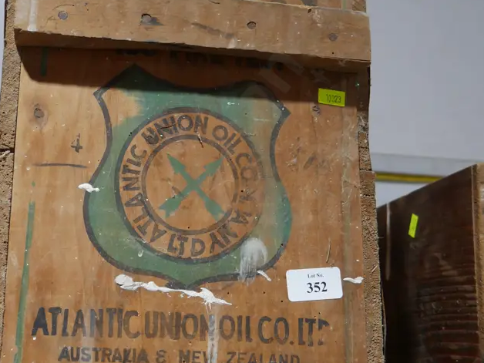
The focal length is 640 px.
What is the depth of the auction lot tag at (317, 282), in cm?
43.0
